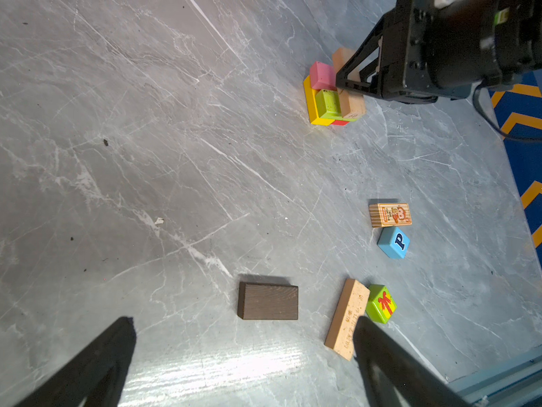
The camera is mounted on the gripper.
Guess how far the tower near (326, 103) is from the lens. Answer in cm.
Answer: 29.1 cm
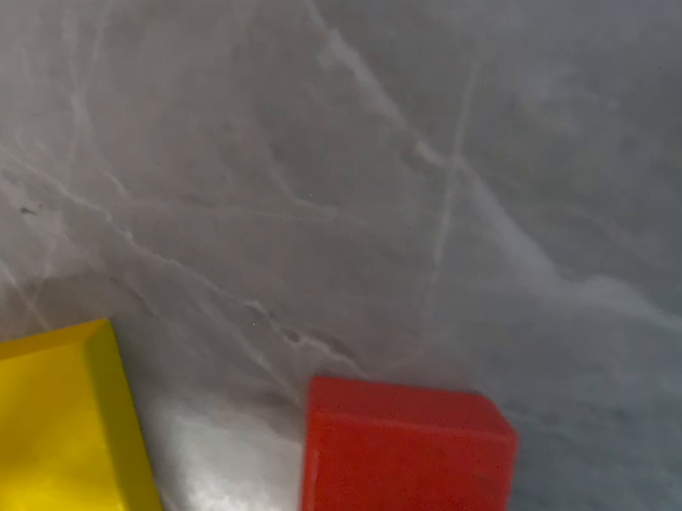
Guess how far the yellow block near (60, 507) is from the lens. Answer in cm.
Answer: 8.3 cm
